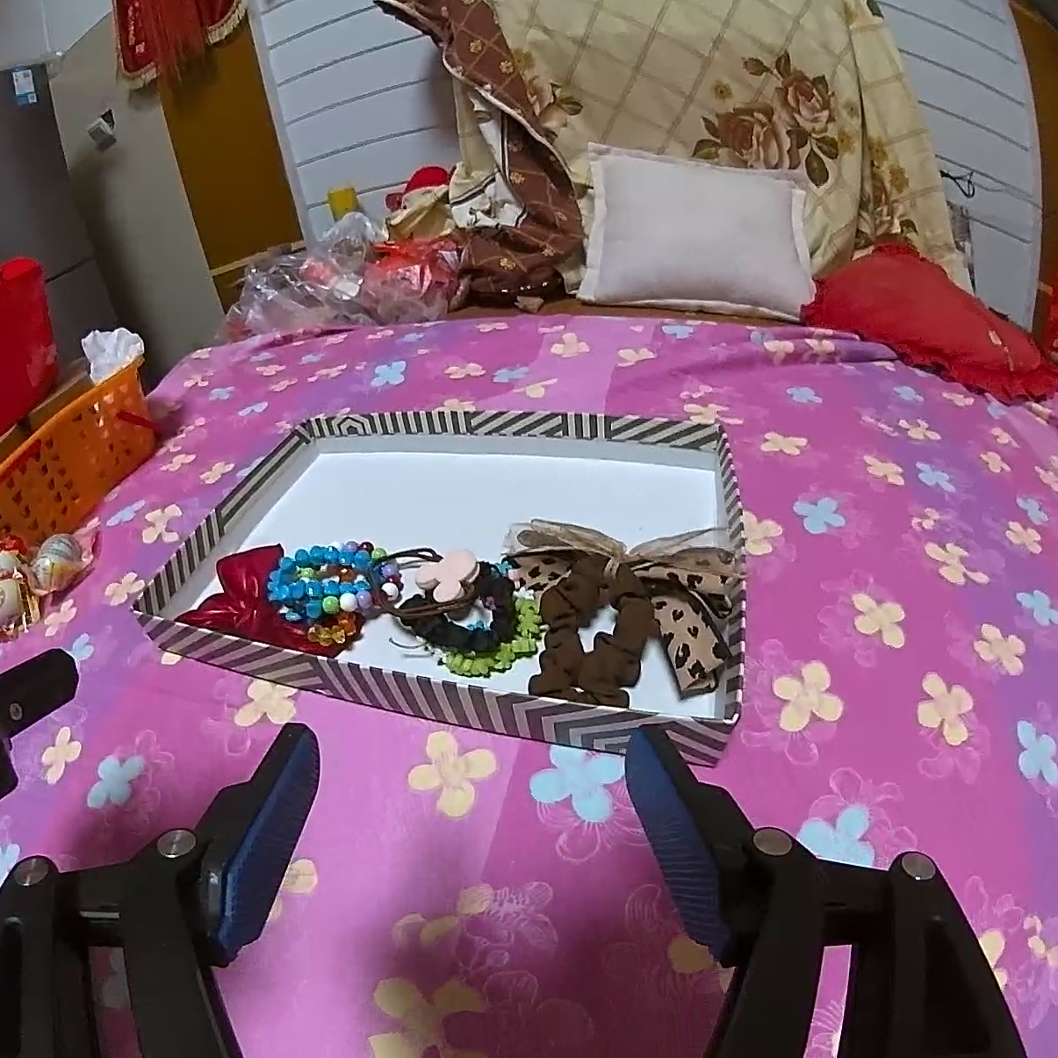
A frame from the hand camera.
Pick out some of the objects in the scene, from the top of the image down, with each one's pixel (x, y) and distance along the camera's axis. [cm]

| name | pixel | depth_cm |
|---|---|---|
| white pillow | [672, 233] | 71.6 |
| leopard print bow | [691, 579] | 21.7 |
| blue beaded bracelet | [314, 583] | 28.9 |
| green beaded hair tie | [525, 643] | 25.6 |
| brown scrunchie | [602, 675] | 22.2 |

